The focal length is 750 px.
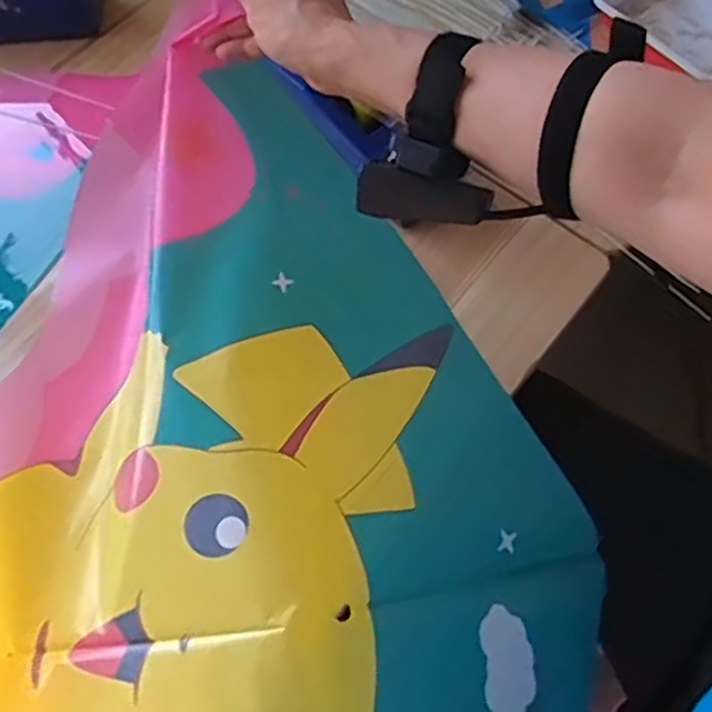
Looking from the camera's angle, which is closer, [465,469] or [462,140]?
[462,140]

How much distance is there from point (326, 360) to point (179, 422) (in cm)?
9.3

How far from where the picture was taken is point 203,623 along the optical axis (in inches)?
16.91

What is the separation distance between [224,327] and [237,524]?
115mm

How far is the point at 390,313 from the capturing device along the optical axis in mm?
494

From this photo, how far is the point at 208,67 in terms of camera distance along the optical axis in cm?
50.0

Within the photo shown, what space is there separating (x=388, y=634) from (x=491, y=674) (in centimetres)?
7.0

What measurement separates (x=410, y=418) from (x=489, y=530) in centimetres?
8.8

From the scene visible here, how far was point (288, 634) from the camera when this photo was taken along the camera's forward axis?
0.42m

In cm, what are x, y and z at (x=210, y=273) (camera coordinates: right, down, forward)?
(-8.8, -5.2, 47.0)

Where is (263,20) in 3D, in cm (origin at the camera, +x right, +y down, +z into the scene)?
(-5.4, -19.5, 42.6)

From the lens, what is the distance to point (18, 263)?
0.72 m

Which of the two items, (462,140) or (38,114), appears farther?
(38,114)

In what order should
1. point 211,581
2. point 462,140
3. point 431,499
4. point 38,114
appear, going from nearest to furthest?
point 462,140 → point 211,581 → point 431,499 → point 38,114

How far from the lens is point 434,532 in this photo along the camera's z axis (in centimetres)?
47.1

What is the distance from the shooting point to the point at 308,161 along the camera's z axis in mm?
503

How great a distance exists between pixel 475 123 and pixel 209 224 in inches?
7.54

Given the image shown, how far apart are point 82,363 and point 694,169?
1.272ft

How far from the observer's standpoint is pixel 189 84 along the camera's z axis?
49.7 cm

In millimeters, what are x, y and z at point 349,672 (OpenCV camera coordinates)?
(-2, 170, 431)

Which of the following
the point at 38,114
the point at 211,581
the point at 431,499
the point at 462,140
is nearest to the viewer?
the point at 462,140

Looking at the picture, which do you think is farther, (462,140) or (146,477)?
(146,477)

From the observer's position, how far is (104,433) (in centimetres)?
48.5
